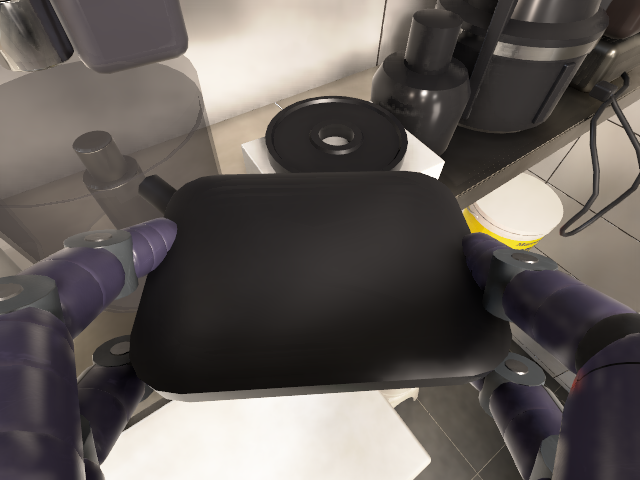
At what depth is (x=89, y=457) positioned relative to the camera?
0.09 meters

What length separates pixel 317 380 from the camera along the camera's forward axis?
108 millimetres

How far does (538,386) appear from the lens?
12.1 cm

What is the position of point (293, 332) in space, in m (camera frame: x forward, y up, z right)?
(0.113, -0.030, -0.009)

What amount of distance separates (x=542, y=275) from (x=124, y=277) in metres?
0.13

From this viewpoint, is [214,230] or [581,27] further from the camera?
[581,27]

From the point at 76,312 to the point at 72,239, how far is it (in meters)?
0.04

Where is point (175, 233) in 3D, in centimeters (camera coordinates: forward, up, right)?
(13.7, 0.3, -5.7)

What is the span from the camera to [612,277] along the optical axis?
1325 millimetres

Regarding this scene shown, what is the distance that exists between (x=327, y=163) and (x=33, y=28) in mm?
219

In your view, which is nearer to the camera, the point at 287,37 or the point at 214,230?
the point at 214,230

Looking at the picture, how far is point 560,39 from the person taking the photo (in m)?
0.38

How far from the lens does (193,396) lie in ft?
0.35

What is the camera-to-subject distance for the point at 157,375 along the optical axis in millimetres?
107

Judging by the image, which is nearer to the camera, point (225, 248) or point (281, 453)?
point (225, 248)

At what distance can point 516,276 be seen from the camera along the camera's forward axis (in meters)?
0.11

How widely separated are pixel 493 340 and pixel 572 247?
1.61 meters

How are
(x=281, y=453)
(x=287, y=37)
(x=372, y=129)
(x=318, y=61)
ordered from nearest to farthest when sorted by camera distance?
(x=372, y=129)
(x=287, y=37)
(x=318, y=61)
(x=281, y=453)

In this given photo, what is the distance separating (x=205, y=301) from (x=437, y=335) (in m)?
0.08

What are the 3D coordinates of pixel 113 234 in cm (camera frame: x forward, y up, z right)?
(11.8, 0.2, -7.1)

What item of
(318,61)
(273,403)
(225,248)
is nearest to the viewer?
(225,248)

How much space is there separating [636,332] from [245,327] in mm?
101

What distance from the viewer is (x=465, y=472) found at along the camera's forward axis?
1561 millimetres
